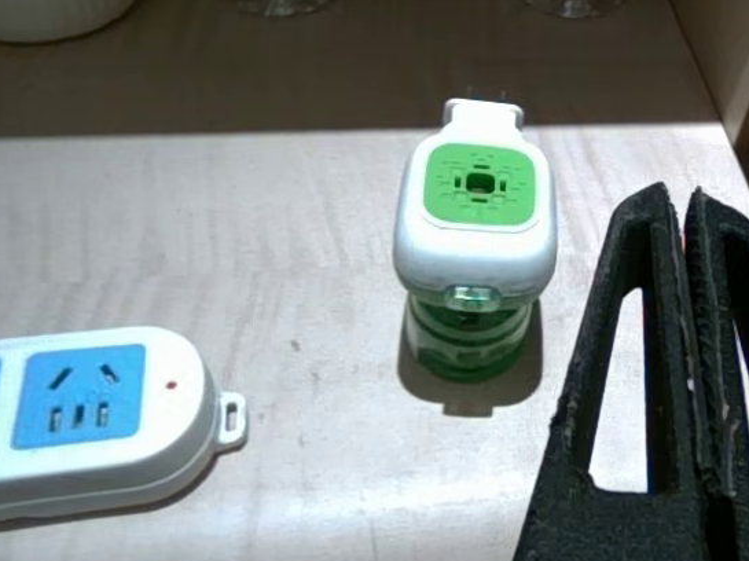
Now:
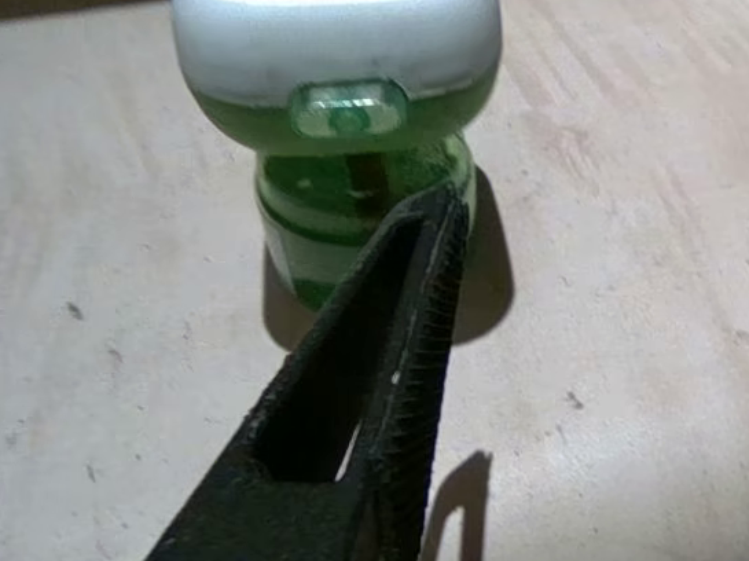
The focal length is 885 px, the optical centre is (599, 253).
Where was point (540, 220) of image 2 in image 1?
[565, 333]
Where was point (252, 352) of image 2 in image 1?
[389, 388]
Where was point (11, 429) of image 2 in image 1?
[260, 410]
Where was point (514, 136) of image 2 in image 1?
[561, 271]
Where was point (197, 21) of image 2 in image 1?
[408, 250]
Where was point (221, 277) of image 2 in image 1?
[377, 338]
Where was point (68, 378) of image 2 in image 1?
[290, 385]
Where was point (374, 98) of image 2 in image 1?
[485, 296]
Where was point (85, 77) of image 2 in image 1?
[306, 184]
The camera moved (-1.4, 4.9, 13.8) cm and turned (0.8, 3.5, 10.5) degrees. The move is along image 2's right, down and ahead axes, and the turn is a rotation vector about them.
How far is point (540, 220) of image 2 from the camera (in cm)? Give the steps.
In image 1: (565, 333)
Lens distortion: small
With the camera's turn undone = (565, 333) rotated by (-0.8, -3.5, -10.5) degrees = (527, 356)
Shift in y = 356 - 220 = 136 px
Pixels from centre = 356 - 253 = 103 px
Depth = (focal length * move down - pixels from centre * move ahead) / shift = (885 * 4.9 - 103 * 13.8) / 136 = (4336.5 - 1421.4) / 136 = 2915.1 / 136 = 21.4 cm
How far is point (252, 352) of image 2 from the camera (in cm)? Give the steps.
In image 1: (389, 388)
Lens distortion: small
With the camera's turn undone = (389, 388) rotated by (-0.8, -3.5, -10.5) degrees = (361, 445)
Shift in x = 361 - 252 = 109 px
Pixels from centre = 361 - 599 = -238 px
Depth = (focal length * move right - pixels from centre * move ahead) / shift = (885 * (-1.4) - (-238) * 13.8) / 109 = (-1239 - (-3284.4)) / 109 = 2045.4 / 109 = 18.8 cm
